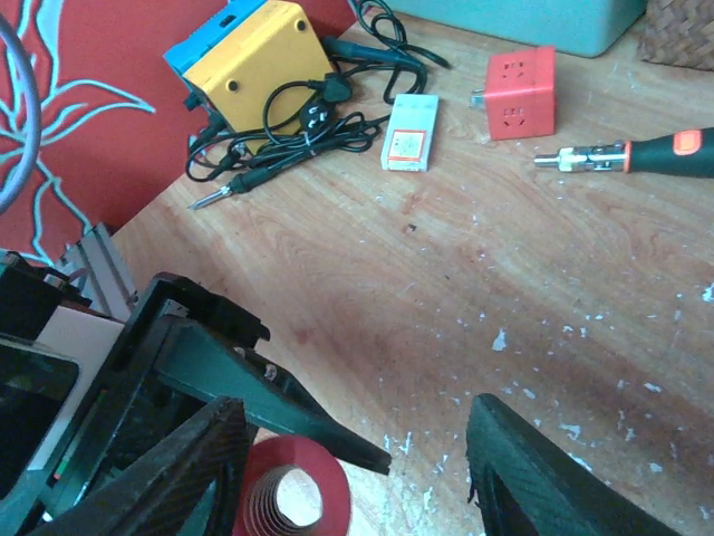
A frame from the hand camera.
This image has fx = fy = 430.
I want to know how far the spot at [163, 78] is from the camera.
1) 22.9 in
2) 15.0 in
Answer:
1) 22.9 in
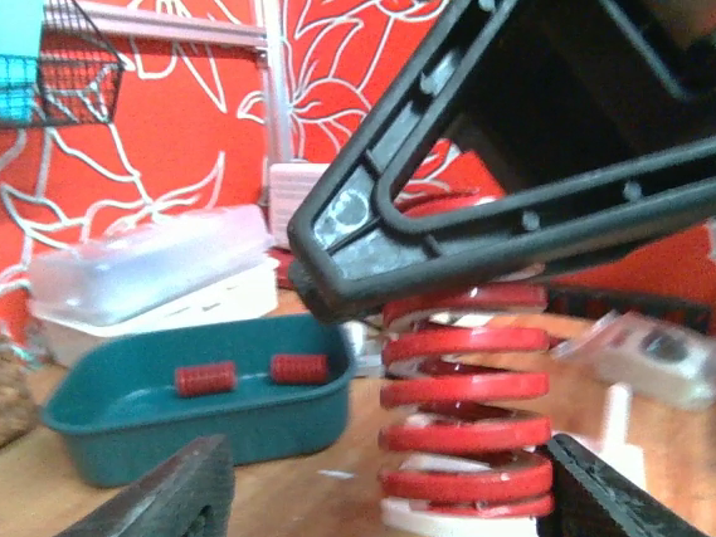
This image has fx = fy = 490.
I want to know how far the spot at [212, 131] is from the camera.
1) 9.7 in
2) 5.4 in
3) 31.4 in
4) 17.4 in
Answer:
3) 31.4 in
